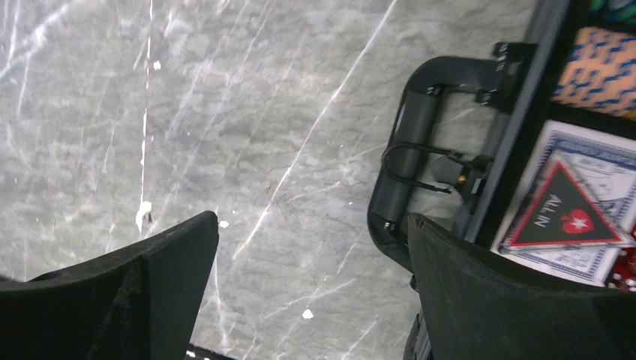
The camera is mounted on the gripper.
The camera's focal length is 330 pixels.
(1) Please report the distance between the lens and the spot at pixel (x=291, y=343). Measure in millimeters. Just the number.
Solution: 291
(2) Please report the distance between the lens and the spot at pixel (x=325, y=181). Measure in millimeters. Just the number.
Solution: 254
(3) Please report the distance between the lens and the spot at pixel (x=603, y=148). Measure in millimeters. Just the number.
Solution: 184
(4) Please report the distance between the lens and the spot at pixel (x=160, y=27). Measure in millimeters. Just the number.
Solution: 259
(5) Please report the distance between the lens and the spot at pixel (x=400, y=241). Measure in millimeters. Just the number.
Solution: 220
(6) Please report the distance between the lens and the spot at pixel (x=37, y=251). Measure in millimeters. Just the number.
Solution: 342
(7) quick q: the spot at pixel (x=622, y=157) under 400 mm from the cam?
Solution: Yes.
